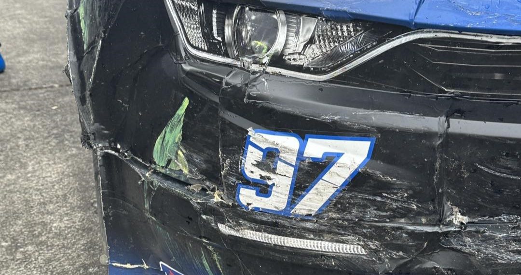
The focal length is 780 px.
<question>How much is the width of the headlight lens at column 255, row 33 (mm)?</question>
<answer>About 90 mm.</answer>
<question>From where this photo was taken, how far away is the headlight lens at column 255, row 33 (mm)?</question>
<answer>Around 1167 mm.</answer>
